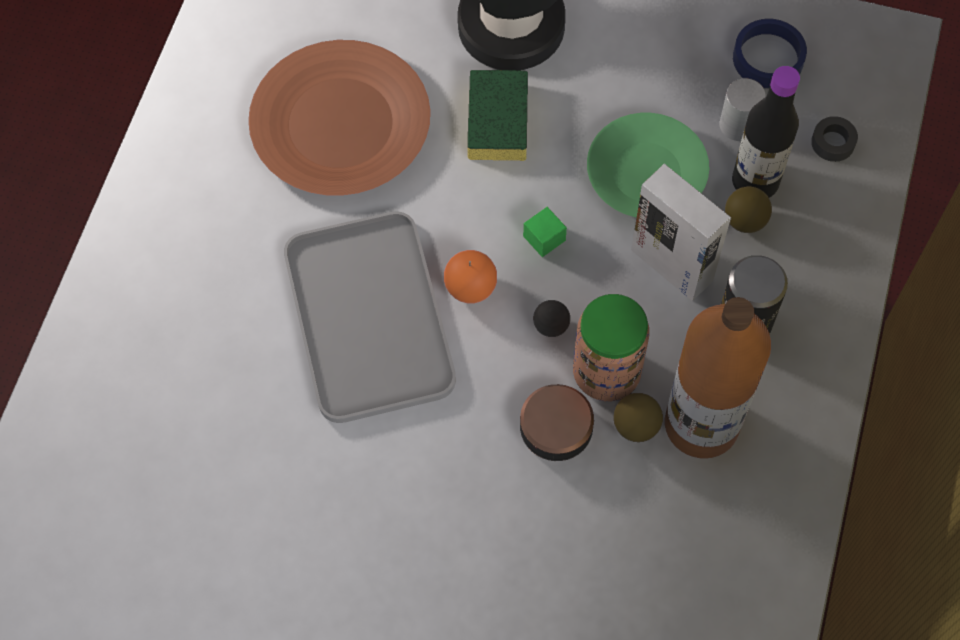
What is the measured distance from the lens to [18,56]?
3.156 meters

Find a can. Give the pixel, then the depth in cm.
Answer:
(556, 422), 181.2 cm

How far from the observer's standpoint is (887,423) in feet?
8.320

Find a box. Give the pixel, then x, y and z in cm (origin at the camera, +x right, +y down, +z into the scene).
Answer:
(679, 232), at (22.8, -10.0, 180.6)

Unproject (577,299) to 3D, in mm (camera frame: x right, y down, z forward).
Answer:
(118, -25, 1915)

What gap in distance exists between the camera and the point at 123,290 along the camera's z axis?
1927mm

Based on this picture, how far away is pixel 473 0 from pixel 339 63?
192 mm

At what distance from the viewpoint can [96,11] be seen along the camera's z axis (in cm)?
319.9

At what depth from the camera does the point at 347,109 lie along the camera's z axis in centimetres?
202.5

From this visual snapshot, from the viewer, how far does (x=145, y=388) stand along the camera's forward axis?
1.873 metres

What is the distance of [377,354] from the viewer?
188.5 centimetres

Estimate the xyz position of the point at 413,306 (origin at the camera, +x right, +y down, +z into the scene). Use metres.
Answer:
(-0.080, -0.016, 1.910)

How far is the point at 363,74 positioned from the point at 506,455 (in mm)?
549

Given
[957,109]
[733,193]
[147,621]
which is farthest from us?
[957,109]

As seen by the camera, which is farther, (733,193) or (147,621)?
(733,193)

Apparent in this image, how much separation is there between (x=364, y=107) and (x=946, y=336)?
2.820 feet

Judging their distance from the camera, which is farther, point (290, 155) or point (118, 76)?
point (118, 76)

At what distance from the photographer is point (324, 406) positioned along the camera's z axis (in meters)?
1.858

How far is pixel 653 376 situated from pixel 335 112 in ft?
1.752
